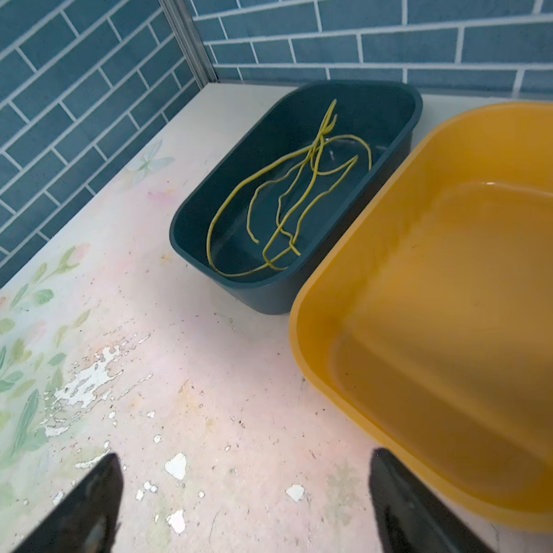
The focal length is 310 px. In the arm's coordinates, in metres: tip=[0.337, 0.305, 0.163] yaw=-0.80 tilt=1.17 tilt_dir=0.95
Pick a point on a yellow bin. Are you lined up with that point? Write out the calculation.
Yellow bin: at (485, 315)
Where the gripper would land, going straight down: (326, 510)
Offset right in the picture ≈ 0.131 m
Offset up in the picture ≈ 0.102 m
Picture right, in the arm's axes = (cos(yaw), sin(yaw)) = (cos(-0.80), sin(-0.80)) = (0.697, -0.717)
Picture up, in the arm's axes = (-sin(yaw), cos(yaw)) = (0.717, 0.697)
Move = offset right × picture right + offset up × picture up = 0.131 × (0.697, -0.717) + 0.102 × (0.717, 0.697) = (0.164, -0.023) m
New position = tip + move = (0.337, 0.305) + (0.164, -0.023) = (0.501, 0.282) m
Distance to move = √(0.164² + (-0.023)²) = 0.166 m
Lined up (within 0.02 m)? 0.166 ≥ 0.02, so no
